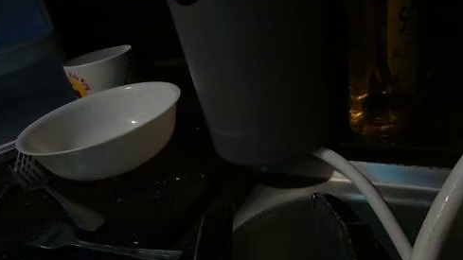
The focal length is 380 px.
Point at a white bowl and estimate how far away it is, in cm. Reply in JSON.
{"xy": [86, 130], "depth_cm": 41.1}
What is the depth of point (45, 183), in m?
0.358
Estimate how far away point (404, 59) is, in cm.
29.0
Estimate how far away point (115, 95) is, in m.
0.426
